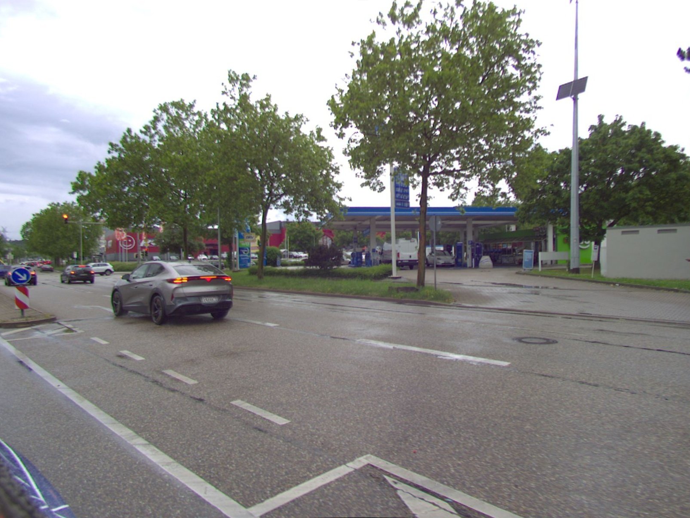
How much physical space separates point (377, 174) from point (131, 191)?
65.0ft

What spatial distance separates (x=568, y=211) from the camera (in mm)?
30600

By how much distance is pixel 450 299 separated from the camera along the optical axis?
626 inches

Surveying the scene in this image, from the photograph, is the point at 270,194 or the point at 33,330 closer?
the point at 33,330

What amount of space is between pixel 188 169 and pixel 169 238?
46.8 meters

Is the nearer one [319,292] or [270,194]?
[319,292]

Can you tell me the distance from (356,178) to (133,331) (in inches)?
557

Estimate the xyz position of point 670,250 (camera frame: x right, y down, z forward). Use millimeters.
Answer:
(16200, -415, 20615)

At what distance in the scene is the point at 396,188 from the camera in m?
25.7

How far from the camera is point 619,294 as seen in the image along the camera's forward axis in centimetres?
1575

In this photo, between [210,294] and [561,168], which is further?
[561,168]

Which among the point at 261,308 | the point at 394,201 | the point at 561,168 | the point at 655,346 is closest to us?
the point at 655,346

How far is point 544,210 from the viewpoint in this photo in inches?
1179

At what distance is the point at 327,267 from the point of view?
28516 mm

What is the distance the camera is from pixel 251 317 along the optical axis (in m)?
12.6

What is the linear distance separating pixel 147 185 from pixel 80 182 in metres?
5.02

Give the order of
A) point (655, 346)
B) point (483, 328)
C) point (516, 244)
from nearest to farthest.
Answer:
1. point (655, 346)
2. point (483, 328)
3. point (516, 244)

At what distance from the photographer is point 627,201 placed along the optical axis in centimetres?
2601

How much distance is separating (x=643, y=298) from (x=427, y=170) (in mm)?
8689

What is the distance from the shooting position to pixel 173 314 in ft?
33.3

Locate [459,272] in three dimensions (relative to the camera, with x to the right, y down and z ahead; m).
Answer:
(9.38, 1.09, 34.58)

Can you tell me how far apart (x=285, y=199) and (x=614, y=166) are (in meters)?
19.6

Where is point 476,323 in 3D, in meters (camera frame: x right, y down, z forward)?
(3.32, 1.57, 10.71)
